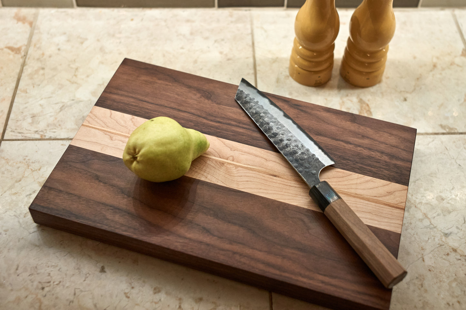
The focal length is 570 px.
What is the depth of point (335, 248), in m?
0.564
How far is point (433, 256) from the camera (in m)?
0.618
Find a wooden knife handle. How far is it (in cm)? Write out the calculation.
Location: (359, 235)
Edges: (316, 184), (399, 281)
Span in the image = √((399 − 316)² + (281 − 184)²) = 128 px
True span ≈ 12.4 cm
Distance from the camera = focal length × true span ÷ span in the image = 570 × 12.4 ÷ 128 = 55.2 cm
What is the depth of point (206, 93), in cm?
67.5
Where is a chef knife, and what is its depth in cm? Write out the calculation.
Location: (319, 188)
Edges: (242, 79), (397, 281)
Span in the image = √((397 − 242)² + (281 − 79)²) = 255 px
True span ≈ 27.1 cm
Distance from the camera = focal length × true span ÷ span in the image = 570 × 27.1 ÷ 255 = 60.6 cm
